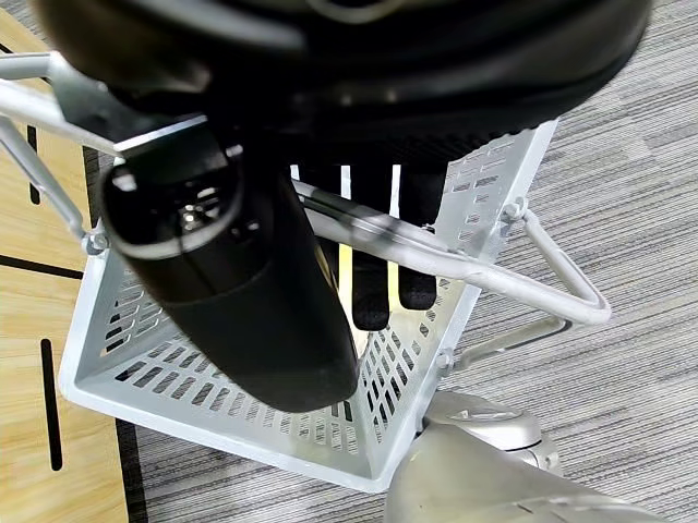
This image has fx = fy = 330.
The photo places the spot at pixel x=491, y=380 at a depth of 61.1cm.
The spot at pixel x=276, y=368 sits 8.4cm from the camera.
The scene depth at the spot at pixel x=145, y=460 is 66.4cm.
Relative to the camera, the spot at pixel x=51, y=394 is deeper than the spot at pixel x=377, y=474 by 27.1cm.
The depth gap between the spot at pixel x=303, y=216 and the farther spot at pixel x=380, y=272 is 4.6cm.
